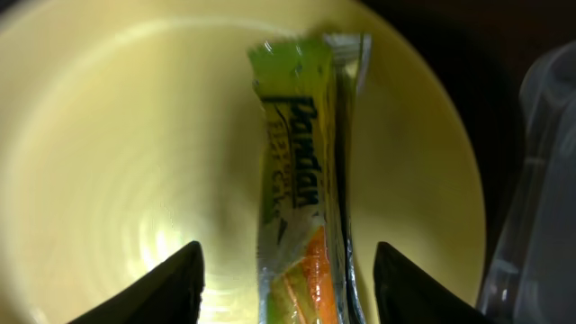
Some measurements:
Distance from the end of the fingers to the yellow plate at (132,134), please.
7.5 centimeters

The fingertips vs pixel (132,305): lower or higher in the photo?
higher

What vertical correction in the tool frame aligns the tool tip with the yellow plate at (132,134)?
up by 3.4 centimeters

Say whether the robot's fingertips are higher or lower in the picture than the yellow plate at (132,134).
lower

